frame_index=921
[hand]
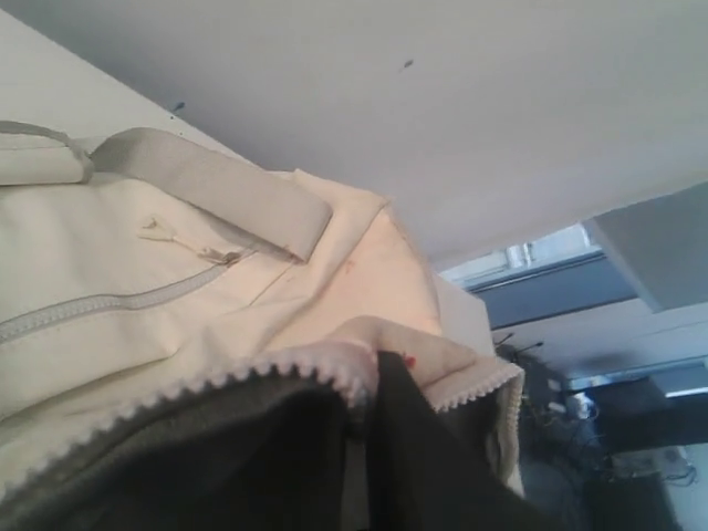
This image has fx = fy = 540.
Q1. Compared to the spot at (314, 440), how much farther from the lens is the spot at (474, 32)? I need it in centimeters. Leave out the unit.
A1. 34.7

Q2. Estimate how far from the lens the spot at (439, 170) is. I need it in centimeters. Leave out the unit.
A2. 59.5

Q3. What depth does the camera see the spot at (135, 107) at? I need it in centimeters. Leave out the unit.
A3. 38.3

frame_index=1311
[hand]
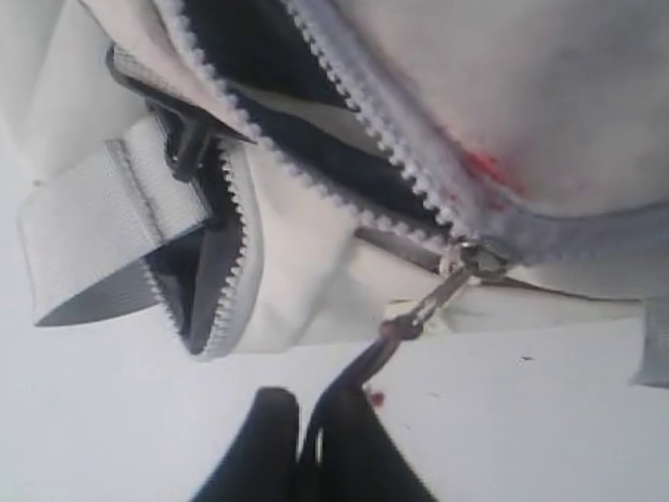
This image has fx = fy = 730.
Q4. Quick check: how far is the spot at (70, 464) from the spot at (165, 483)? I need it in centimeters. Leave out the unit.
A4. 4.5

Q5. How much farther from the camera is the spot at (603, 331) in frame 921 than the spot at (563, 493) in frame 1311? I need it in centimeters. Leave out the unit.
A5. 175.8

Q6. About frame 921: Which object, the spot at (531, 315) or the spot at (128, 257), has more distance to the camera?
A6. spot at (531, 315)

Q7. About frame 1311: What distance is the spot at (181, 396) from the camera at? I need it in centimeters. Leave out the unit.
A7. 34.1

